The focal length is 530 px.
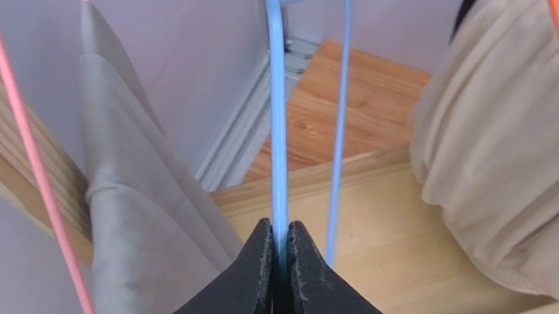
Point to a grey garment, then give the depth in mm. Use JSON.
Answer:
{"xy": [136, 221], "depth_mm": 287}

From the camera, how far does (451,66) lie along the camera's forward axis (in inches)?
16.16

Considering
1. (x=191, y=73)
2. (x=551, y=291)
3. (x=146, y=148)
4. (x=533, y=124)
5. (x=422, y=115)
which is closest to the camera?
(x=146, y=148)

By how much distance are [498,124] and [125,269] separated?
278 mm

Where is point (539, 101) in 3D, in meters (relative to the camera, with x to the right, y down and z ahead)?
(0.174, -0.037, 0.349)

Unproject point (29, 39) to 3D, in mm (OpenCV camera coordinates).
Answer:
(-177, -83, 371)

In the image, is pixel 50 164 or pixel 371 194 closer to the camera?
pixel 50 164

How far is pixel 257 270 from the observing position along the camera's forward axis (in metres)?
0.108

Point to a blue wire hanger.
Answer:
(279, 89)

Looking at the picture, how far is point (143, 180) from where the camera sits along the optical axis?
306mm

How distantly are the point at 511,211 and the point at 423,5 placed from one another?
1.117 feet

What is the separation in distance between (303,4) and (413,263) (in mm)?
384

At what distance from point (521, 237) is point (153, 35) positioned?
0.379 m

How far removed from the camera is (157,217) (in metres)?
0.312

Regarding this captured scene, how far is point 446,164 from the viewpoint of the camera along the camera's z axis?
1.478 feet

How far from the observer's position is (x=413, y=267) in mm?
595

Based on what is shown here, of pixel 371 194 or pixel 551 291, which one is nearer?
pixel 551 291

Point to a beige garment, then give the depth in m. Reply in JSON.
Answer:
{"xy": [549, 173], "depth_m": 0.359}

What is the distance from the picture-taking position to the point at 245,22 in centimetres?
70.1

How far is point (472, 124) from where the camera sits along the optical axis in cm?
40.7
